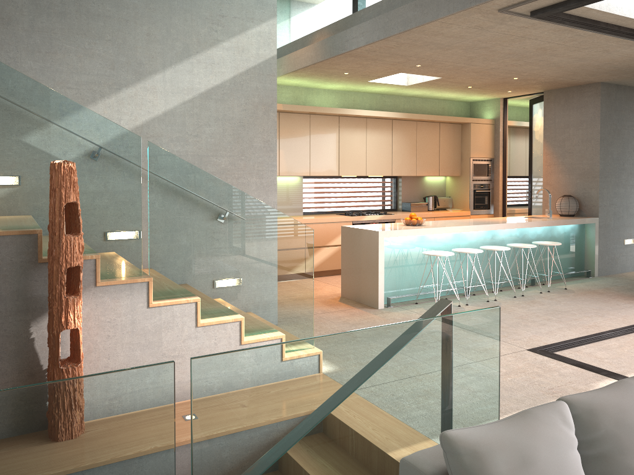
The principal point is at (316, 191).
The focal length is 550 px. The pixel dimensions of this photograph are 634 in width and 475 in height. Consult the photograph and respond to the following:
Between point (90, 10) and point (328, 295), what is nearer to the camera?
point (90, 10)

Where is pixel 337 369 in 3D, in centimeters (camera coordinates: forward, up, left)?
(191, -62, -7)

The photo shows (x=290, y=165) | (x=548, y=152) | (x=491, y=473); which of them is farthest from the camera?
(x=548, y=152)

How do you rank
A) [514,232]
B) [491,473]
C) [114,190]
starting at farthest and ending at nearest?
[514,232] → [114,190] → [491,473]

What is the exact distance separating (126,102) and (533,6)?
359 cm

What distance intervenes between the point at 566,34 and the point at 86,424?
5.52 metres

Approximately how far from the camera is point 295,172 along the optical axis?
27.1ft

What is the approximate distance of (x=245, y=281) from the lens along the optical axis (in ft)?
13.2

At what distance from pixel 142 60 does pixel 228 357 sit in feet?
12.6

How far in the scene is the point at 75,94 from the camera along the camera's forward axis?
4.63 meters

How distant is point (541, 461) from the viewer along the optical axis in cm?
141

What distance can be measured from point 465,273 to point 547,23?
337 cm

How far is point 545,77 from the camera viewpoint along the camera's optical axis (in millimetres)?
7881

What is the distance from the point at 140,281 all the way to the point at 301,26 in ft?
18.7

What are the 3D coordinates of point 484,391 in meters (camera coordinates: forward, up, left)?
(2.27, -0.83, -0.70)

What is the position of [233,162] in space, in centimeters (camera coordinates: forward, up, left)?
(535, 29, 82)

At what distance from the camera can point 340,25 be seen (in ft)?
22.6

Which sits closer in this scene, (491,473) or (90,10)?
(491,473)

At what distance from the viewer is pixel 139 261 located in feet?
11.9

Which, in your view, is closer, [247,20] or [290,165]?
[247,20]

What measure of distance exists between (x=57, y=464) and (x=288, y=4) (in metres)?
7.99

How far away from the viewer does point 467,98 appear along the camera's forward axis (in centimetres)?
1001

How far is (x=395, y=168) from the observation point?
9202 mm
